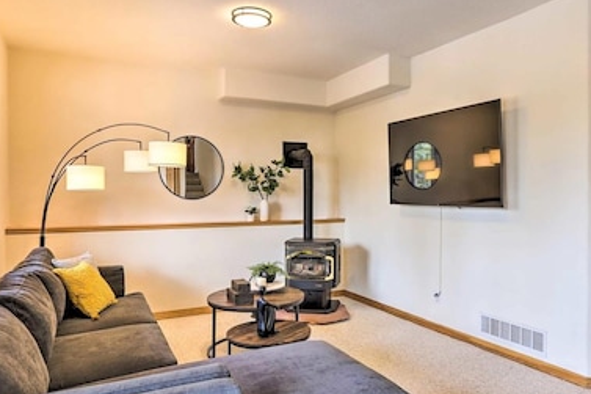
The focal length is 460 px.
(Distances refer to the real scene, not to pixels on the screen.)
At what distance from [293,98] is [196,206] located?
166 centimetres

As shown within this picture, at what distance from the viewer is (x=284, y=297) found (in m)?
3.55

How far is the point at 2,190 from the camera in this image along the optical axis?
4.30 m

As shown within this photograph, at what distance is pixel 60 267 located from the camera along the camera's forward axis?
12.0 feet

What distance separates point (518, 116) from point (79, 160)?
4164 mm

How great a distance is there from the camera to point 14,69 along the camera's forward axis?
15.3 feet

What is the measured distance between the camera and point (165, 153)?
3.73 m

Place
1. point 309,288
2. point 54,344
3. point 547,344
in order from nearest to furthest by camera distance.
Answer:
point 54,344
point 547,344
point 309,288

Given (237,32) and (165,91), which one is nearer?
(237,32)

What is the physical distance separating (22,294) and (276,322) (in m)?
1.62

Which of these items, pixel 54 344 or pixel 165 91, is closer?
pixel 54 344

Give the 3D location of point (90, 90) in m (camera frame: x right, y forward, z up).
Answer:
(-2.03, 4.90, 1.07)

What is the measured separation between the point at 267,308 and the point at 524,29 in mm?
2779

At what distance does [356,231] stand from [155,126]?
8.47 feet

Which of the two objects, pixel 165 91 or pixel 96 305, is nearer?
pixel 96 305

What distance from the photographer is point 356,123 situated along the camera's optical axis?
18.1ft

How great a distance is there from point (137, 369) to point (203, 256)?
2.84 meters

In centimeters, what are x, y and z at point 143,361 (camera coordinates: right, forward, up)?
(-74, 237, -82)

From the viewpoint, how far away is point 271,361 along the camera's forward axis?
7.28 feet

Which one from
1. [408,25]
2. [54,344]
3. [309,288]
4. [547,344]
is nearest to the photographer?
[54,344]

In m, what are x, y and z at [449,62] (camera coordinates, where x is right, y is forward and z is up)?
(1.41, 4.02, 1.22)

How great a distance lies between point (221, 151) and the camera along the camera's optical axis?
5.40 meters

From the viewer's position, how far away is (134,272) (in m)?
4.90
